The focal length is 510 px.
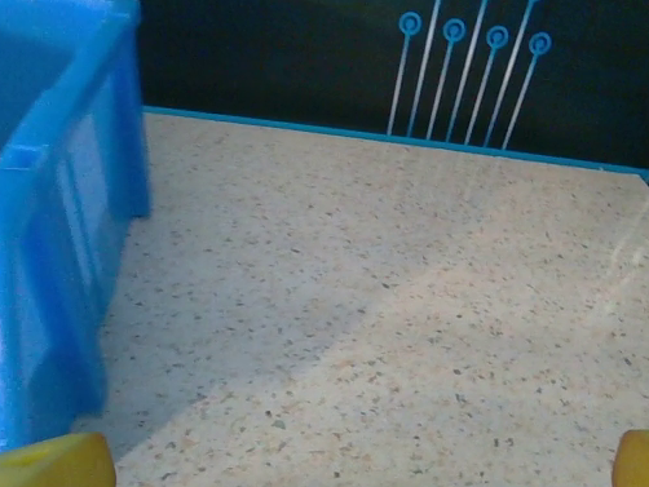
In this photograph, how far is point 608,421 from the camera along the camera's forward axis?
0.742 feet

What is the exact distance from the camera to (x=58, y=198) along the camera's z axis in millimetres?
159

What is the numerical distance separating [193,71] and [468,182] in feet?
0.831

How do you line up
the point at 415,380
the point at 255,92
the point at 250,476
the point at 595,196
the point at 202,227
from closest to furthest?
1. the point at 250,476
2. the point at 415,380
3. the point at 202,227
4. the point at 595,196
5. the point at 255,92

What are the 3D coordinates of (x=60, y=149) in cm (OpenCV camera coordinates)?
(-7.9, -2.8, 15.8)

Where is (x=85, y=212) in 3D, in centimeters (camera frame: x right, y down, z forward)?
(-9.5, -1.2, 20.9)

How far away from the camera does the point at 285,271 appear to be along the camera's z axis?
28.8 cm

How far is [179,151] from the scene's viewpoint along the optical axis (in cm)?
38.4

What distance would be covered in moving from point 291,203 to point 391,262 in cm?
8.3

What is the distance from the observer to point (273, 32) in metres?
0.428

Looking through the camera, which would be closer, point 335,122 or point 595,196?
point 595,196

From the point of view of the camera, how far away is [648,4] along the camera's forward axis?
40.0 cm

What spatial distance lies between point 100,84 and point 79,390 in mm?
118

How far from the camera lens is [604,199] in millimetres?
402

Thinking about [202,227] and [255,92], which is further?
[255,92]

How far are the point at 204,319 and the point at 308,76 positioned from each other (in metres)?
0.271

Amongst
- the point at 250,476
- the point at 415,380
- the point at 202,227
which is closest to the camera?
the point at 250,476

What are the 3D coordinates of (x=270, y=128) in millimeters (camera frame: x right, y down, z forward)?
(-44, -96, 431)

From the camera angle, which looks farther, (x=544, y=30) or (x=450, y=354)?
(x=544, y=30)

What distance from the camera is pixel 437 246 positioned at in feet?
1.062

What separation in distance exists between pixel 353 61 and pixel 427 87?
0.069m

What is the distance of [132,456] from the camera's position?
0.193 meters

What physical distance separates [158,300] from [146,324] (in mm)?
17
